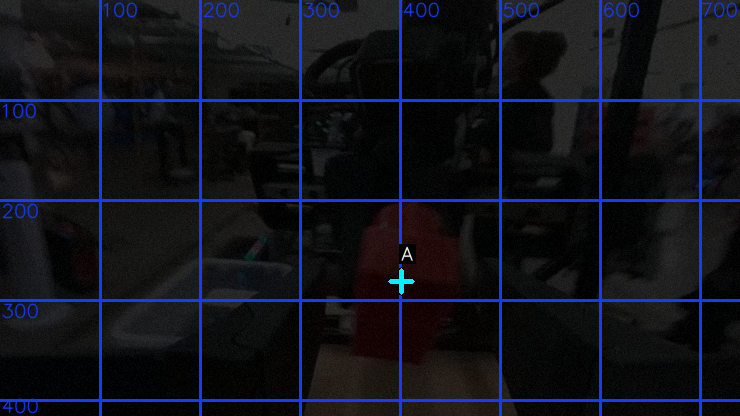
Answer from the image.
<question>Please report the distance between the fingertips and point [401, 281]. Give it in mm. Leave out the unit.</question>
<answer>2</answer>
